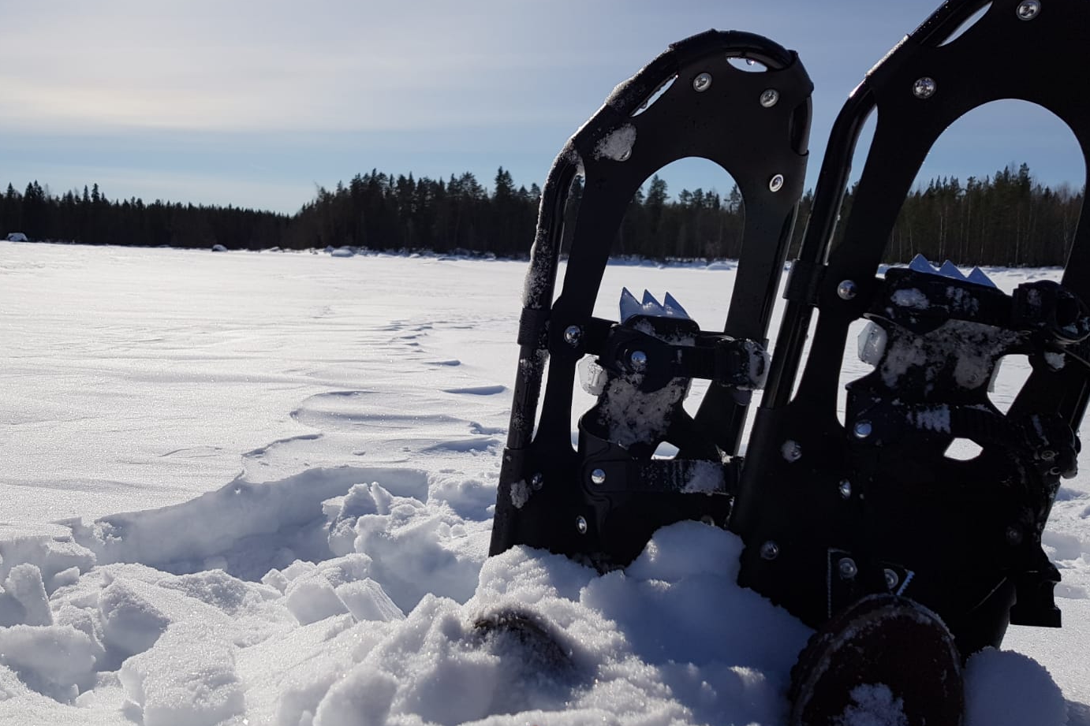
1. Depth of the crampon teeth at <950, 271> from the viewer? Roughly is fine. Spell it out.
six hundred eighty-five millimetres
